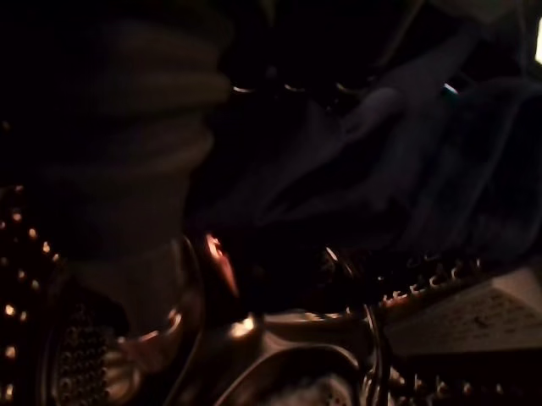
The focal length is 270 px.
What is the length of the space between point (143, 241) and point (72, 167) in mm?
29

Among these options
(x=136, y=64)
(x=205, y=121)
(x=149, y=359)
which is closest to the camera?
(x=136, y=64)

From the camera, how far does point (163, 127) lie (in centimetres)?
6.5

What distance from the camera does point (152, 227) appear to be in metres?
0.081

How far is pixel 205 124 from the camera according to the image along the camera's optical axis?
0.074 meters

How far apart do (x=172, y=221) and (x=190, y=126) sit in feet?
0.102

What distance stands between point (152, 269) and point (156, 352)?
46 mm

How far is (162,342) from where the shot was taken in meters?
0.112

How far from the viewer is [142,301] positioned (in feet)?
0.325

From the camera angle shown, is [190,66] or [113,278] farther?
[113,278]

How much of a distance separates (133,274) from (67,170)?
0.131 ft

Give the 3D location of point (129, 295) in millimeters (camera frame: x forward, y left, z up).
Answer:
(95, 46, -28)

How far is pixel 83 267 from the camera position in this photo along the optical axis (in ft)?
0.273

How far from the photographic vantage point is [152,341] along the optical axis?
0.363ft

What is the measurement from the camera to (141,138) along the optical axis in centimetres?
6.3

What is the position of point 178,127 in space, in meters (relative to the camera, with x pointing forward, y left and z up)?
(0.068, 0.020, 0.022)

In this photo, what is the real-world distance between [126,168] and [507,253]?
0.533 feet

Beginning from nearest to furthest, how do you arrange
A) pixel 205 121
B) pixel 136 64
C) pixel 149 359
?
pixel 136 64
pixel 205 121
pixel 149 359

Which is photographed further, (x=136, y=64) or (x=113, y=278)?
(x=113, y=278)

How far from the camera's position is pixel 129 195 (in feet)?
0.230

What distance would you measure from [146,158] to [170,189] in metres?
0.013

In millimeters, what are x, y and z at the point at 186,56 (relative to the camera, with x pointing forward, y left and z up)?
(58, 15, 34)
